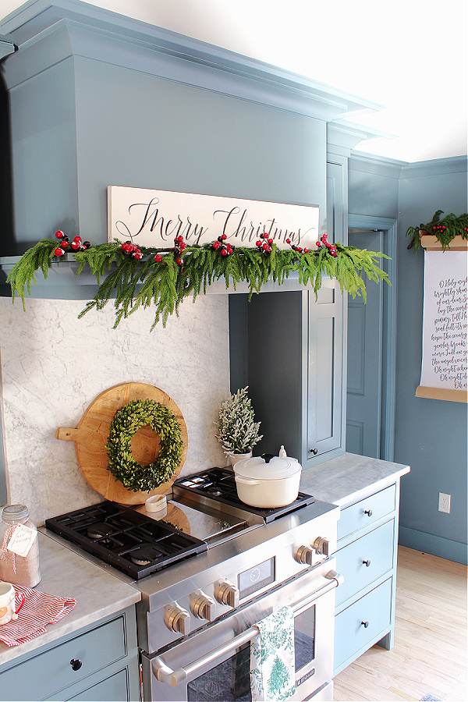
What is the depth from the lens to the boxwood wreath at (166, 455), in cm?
210.4
